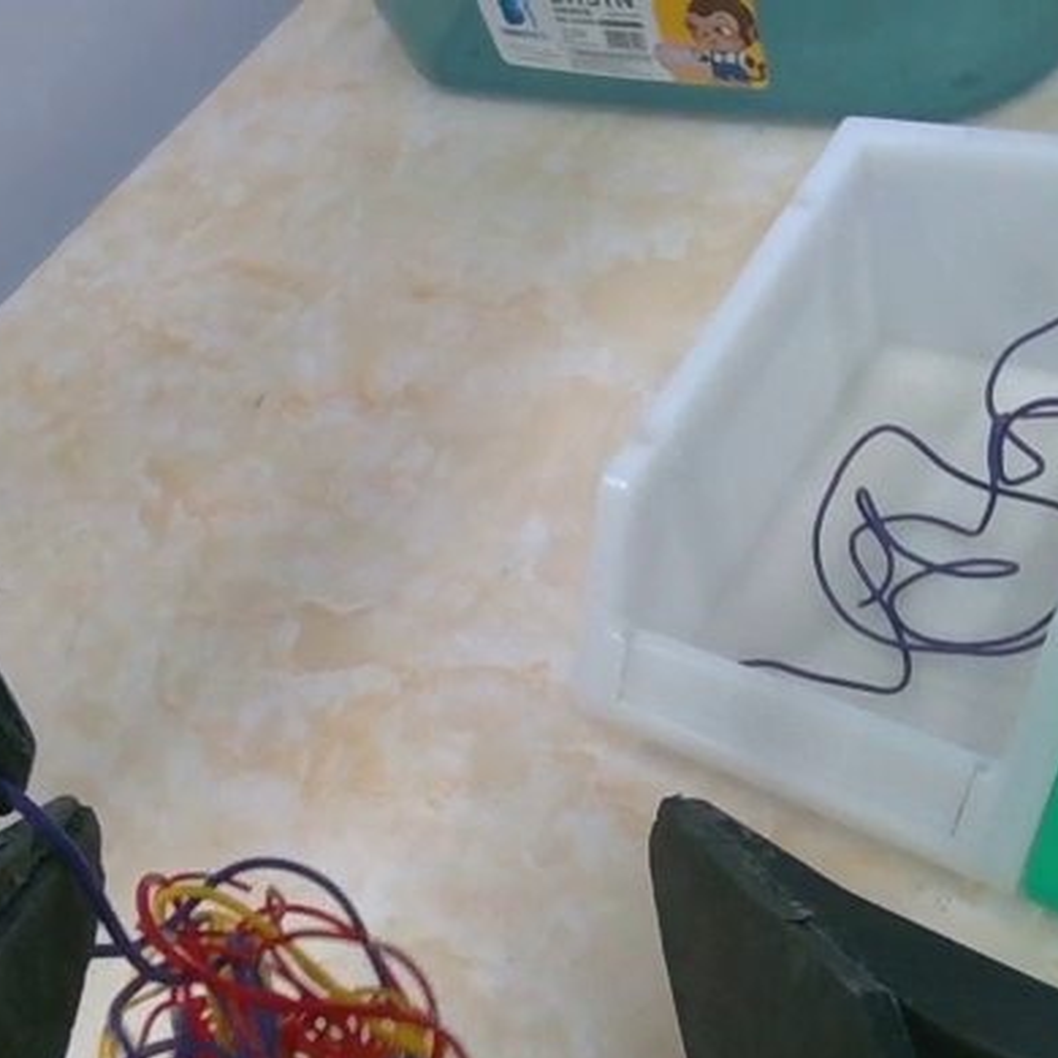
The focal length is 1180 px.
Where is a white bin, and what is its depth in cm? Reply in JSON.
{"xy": [958, 229], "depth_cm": 33.0}
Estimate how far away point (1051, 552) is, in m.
0.326
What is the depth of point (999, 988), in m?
0.086
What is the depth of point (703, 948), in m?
0.126
